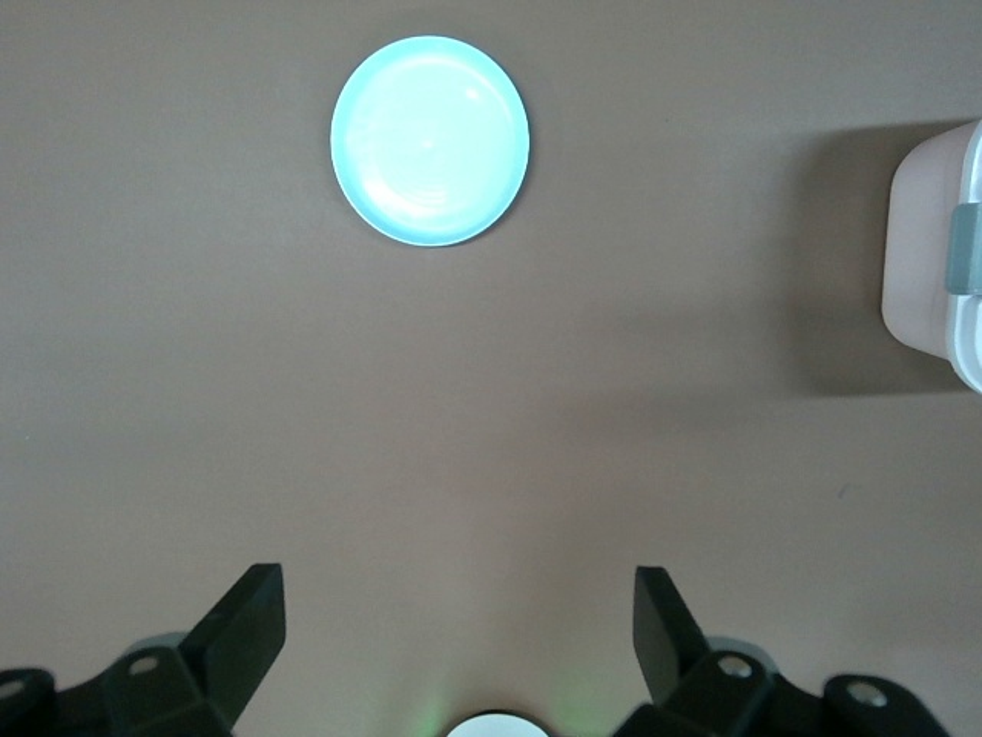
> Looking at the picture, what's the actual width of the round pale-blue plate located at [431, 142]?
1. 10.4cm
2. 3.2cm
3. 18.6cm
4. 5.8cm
3
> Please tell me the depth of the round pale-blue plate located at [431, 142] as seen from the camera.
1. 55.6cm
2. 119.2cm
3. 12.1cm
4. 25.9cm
1
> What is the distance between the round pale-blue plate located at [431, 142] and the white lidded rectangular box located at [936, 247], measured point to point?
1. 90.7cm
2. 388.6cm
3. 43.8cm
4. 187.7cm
3
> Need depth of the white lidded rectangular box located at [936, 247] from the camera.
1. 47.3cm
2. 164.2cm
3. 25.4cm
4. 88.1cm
1
